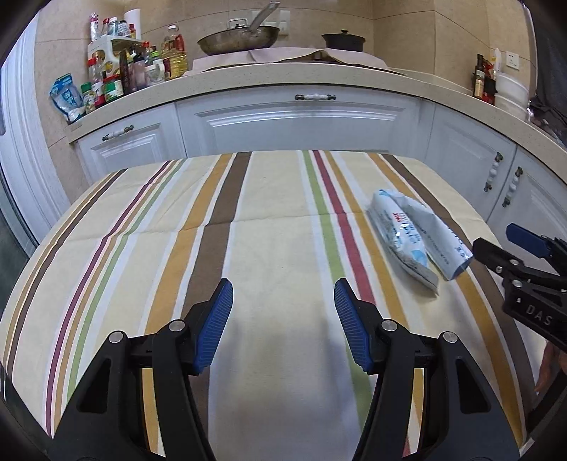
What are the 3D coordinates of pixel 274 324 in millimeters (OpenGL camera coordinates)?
(-7, -69, -148)

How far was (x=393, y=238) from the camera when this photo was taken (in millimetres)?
180

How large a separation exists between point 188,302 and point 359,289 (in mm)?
141

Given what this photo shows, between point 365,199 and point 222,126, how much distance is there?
1.521ft

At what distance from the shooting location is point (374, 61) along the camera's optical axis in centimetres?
57.5

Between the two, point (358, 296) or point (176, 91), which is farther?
point (176, 91)

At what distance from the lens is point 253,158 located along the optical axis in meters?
0.372

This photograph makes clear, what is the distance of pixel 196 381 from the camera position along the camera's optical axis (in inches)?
4.42

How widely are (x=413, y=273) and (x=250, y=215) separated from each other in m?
0.180

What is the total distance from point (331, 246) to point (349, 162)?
0.682 ft

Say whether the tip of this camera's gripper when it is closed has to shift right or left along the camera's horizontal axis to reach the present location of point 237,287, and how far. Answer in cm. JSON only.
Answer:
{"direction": "left", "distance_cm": 3.8}

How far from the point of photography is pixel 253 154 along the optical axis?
1.273 feet

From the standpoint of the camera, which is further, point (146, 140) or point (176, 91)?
point (146, 140)

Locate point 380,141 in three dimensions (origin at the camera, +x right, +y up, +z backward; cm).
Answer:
(32.8, 29.6, -64.8)

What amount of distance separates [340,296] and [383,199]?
0.147 m

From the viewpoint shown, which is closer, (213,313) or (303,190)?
(213,313)

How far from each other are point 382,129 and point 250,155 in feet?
1.621

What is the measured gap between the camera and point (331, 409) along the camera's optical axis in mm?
98

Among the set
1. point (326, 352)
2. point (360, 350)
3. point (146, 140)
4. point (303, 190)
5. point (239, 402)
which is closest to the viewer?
point (360, 350)

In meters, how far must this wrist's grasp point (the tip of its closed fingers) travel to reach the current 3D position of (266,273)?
0.055

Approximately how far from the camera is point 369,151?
0.666m

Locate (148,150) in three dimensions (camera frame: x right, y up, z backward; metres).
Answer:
(-0.398, 0.229, -0.521)

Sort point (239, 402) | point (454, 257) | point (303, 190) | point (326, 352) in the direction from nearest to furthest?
point (239, 402) → point (326, 352) → point (454, 257) → point (303, 190)

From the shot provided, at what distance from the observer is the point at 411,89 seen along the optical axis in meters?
0.509

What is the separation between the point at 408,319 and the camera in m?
0.140

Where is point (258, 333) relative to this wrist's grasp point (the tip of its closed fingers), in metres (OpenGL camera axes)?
(-0.018, -0.040, -0.012)

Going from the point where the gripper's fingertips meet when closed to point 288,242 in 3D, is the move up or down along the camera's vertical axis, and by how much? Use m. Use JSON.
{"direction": "up", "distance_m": 0.022}
